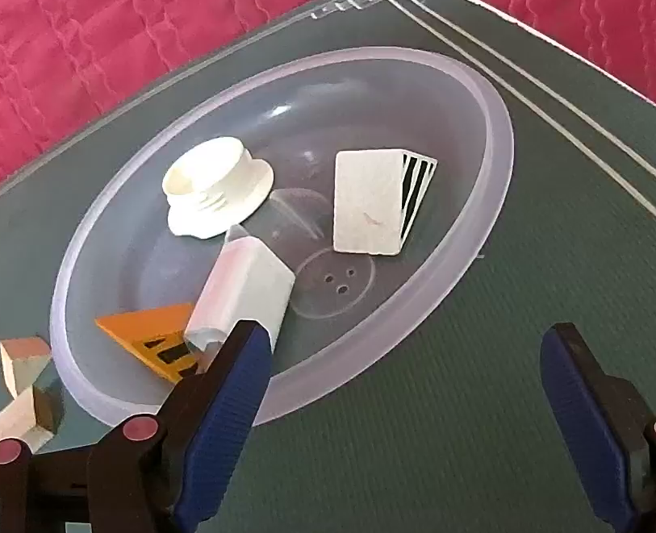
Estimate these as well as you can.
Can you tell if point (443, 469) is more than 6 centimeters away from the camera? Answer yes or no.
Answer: yes
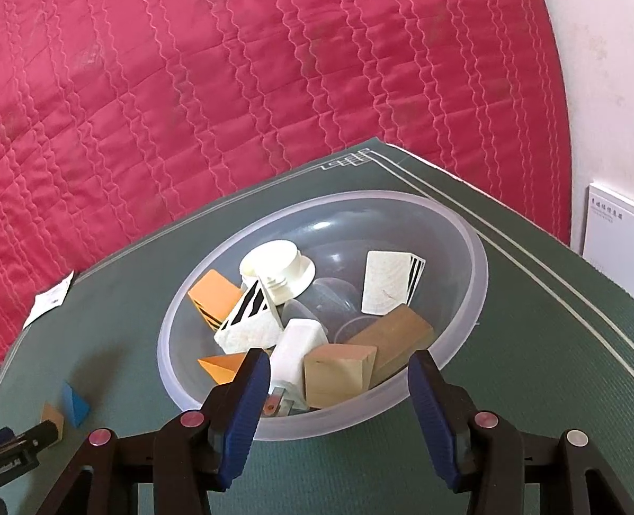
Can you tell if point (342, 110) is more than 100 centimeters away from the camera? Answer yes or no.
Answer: no
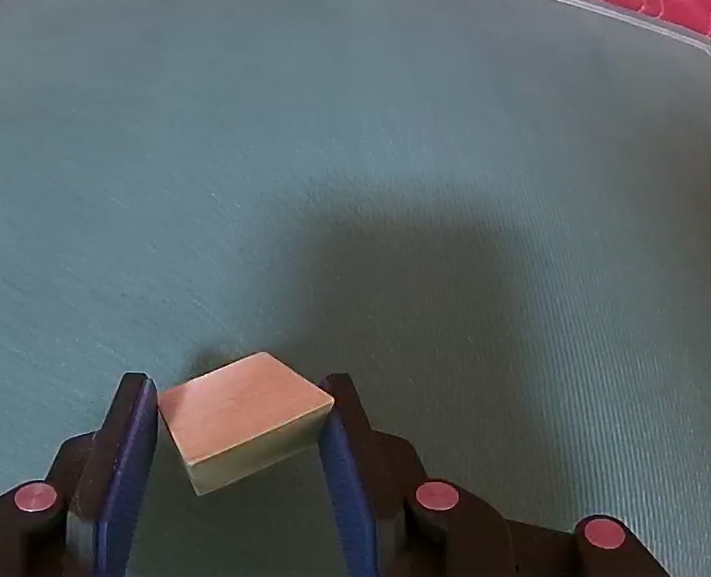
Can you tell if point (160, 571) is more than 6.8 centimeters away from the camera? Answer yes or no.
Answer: yes
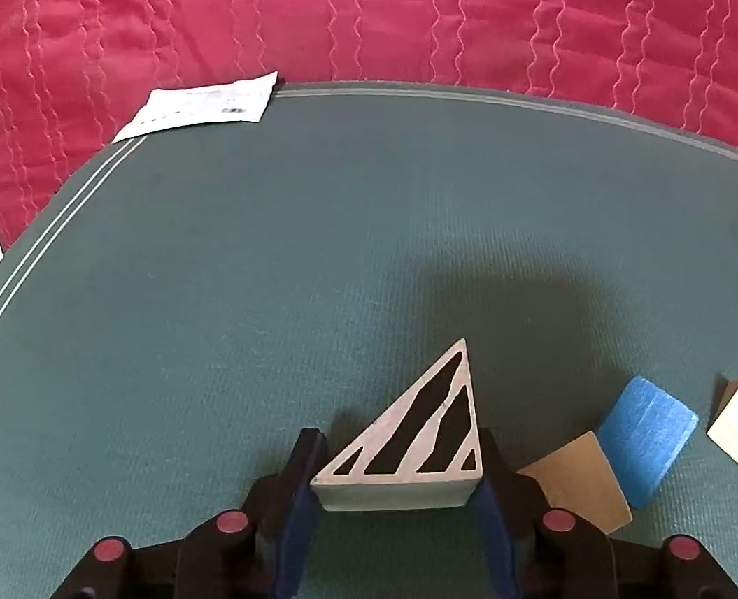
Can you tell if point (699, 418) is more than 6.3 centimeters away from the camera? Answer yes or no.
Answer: yes
